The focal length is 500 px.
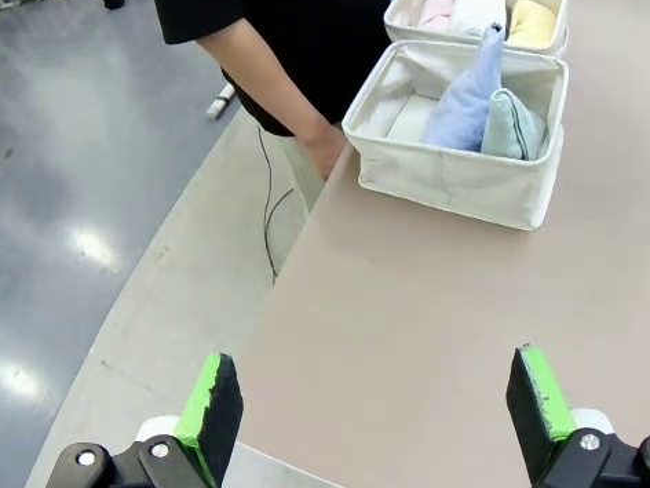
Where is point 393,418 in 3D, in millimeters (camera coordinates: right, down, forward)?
(79, 209, 568)

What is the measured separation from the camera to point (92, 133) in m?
2.414

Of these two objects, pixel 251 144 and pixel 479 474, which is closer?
pixel 479 474

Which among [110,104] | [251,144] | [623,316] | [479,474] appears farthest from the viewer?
[110,104]

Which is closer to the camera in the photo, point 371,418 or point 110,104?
point 371,418

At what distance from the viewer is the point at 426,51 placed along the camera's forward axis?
0.720 meters

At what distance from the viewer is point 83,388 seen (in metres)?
1.663

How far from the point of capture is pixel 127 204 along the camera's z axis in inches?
81.78

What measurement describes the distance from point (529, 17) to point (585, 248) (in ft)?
1.355

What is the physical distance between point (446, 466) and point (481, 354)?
0.144 meters

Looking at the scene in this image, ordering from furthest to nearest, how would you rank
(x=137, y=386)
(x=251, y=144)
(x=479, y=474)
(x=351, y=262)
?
(x=251, y=144), (x=137, y=386), (x=351, y=262), (x=479, y=474)

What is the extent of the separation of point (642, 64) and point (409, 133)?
0.483m

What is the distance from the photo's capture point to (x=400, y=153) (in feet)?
2.077

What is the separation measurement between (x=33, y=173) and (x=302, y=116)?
2238 millimetres

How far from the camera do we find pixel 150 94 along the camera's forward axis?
2.463m

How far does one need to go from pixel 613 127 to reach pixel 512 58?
21.7 centimetres

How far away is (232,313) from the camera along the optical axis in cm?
167.7

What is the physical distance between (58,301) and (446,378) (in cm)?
184.0

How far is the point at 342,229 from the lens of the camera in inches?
28.16

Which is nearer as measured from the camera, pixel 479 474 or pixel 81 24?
pixel 479 474

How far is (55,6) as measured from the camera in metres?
3.596

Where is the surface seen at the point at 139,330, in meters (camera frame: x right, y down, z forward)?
(-0.682, 0.316, 1.732)

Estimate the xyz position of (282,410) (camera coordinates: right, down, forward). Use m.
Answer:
(-0.055, 0.208, 0.603)
